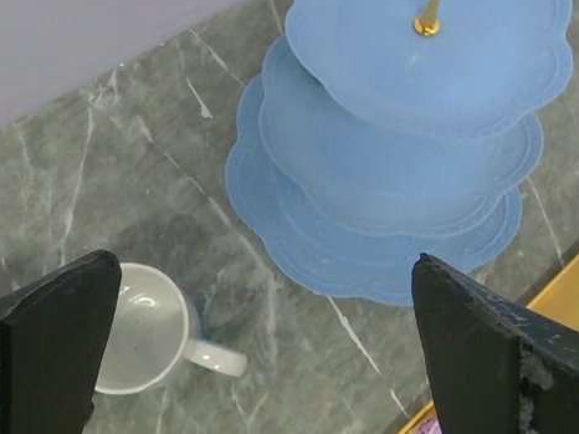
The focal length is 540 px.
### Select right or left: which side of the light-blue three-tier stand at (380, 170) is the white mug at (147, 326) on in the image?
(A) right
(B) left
(B) left

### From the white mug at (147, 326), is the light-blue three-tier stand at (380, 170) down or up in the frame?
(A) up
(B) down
(A) up

